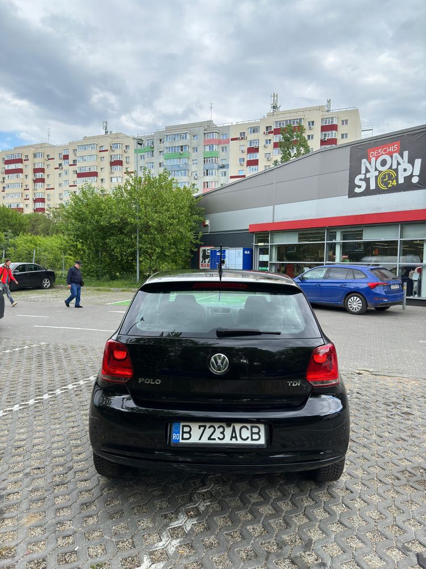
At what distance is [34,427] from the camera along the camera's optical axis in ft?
12.5

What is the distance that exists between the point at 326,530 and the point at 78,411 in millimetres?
2888

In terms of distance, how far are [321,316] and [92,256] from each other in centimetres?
1961

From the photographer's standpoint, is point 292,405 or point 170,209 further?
point 170,209

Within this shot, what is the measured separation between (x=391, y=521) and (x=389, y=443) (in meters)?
1.20

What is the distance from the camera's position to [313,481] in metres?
2.88

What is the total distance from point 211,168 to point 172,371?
2823 inches

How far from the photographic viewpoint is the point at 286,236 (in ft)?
66.6

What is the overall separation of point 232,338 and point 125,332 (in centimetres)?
73

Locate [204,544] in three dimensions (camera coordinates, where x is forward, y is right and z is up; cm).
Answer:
(221, -5, -150)

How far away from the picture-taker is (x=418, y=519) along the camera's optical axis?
245cm

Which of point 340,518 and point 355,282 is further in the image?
point 355,282

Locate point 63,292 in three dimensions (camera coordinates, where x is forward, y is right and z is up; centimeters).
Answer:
(2023, -791, -41)

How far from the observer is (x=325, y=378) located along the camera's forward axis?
2486 mm

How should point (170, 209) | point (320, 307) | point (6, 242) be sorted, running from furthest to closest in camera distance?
point (6, 242) → point (170, 209) → point (320, 307)

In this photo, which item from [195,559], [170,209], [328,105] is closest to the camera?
[195,559]

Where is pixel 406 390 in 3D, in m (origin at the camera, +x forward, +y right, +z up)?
(5.09, 2.57, -1.41)

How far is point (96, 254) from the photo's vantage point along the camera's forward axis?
27.1m

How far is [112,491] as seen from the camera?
273cm

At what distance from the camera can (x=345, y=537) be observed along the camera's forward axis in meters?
2.28

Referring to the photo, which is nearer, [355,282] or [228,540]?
[228,540]

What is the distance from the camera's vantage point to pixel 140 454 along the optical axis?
2.37 metres

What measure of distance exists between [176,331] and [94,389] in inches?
29.0
